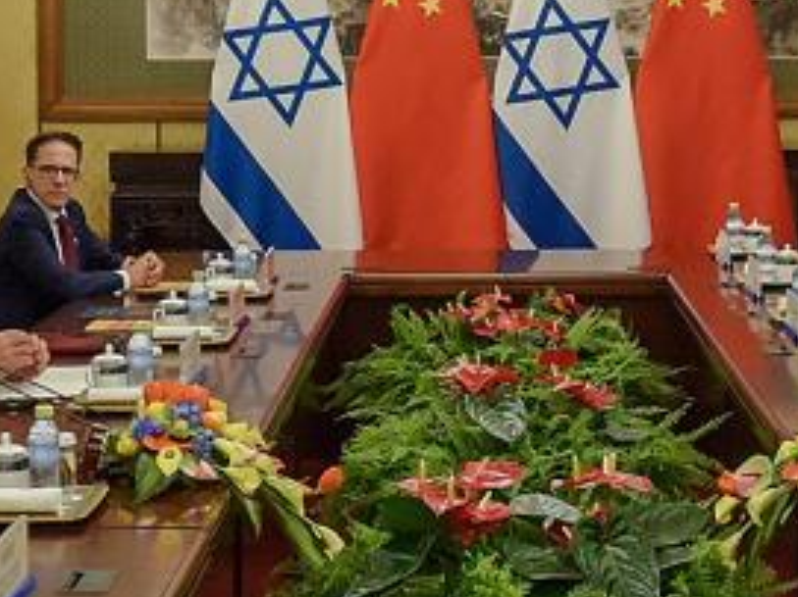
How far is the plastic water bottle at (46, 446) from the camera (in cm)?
372.3
